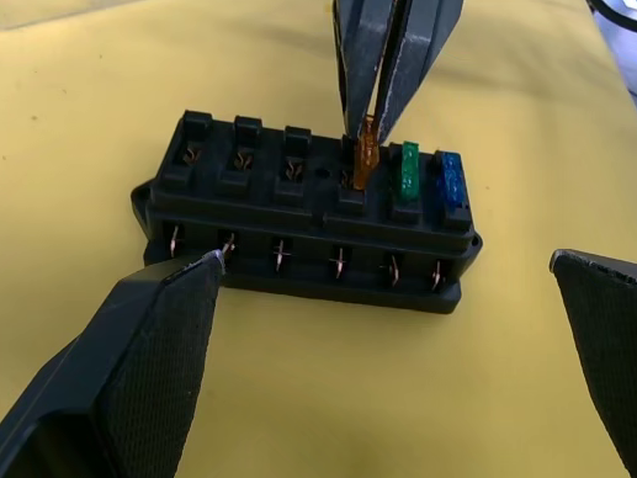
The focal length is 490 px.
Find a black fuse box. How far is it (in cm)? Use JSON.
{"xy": [266, 195], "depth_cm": 13.4}
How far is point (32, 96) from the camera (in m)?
0.181
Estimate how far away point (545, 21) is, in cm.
31.5
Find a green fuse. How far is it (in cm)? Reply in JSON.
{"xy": [409, 170], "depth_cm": 14.2}
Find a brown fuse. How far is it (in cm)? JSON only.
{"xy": [365, 162], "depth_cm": 13.7}
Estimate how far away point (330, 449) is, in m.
0.119
